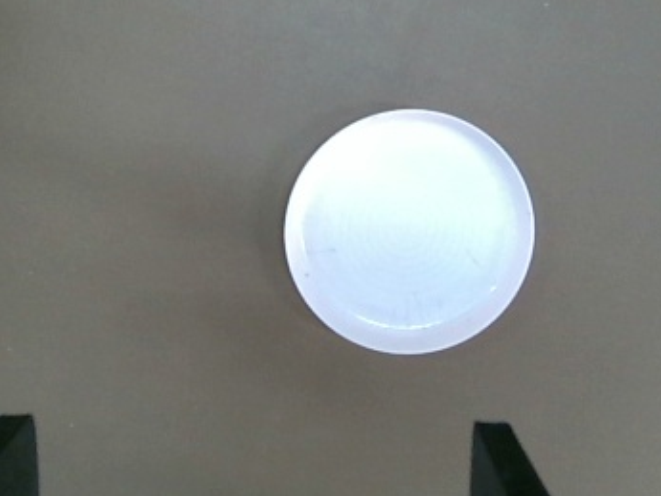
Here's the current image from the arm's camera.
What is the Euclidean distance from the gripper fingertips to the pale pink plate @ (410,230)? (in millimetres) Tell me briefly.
The pale pink plate @ (410,230) lies roughly 404 millimeters from the fingertips.
